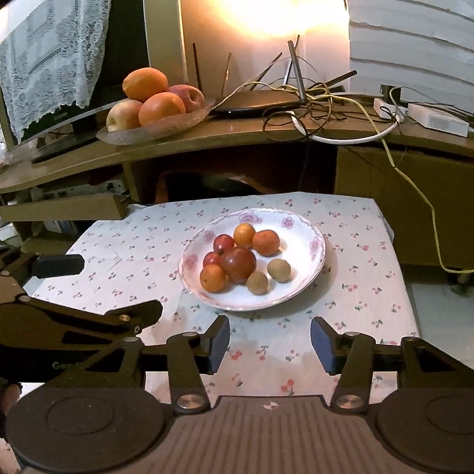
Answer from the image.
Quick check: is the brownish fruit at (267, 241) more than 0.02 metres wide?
yes
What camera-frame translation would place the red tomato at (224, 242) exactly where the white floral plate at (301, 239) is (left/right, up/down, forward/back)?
right: 0.100 metres / up: 0.005 metres / forward: 0.011 metres
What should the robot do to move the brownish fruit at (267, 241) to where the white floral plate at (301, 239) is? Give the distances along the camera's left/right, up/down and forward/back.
right: 0.045 metres / up: 0.004 metres / forward: 0.018 metres
